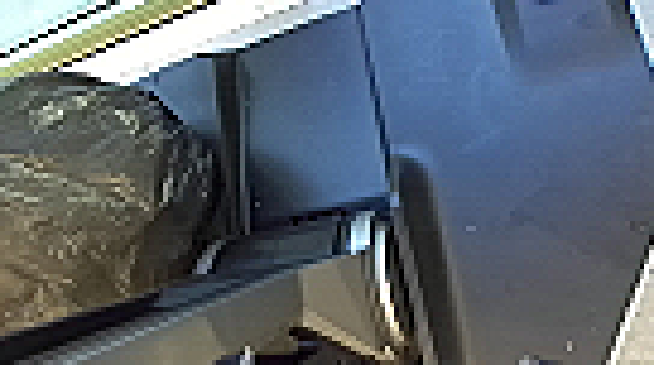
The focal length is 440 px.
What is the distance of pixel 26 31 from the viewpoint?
3.487 feet

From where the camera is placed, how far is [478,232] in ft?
1.287

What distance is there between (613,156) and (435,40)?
0.191m

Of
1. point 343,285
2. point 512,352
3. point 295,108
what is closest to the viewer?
point 343,285

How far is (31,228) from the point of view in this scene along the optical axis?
325 mm

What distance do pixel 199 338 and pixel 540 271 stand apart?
304 millimetres

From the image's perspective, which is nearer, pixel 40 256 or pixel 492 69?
pixel 40 256

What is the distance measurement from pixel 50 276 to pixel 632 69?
1.636 ft

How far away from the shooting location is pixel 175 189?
400mm

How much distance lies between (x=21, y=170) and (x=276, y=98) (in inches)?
11.46

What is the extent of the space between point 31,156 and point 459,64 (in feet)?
1.250

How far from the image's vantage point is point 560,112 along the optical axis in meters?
0.386

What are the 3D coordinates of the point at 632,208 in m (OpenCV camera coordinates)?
(0.250, 0.022, 0.357)

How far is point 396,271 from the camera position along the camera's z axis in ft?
1.188

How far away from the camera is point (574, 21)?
0.386 meters

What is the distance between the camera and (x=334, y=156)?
1.614 feet

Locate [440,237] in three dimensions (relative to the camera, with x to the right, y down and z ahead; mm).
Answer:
(103, 51, 400)

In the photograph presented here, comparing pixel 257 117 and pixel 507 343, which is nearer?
pixel 507 343

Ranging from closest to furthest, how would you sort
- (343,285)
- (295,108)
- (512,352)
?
(343,285) < (512,352) < (295,108)

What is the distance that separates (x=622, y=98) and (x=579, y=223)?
114 millimetres

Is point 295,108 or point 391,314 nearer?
point 391,314

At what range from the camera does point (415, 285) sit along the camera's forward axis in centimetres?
37.4

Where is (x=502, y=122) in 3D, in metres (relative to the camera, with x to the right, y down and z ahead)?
(0.162, -0.056, 0.401)
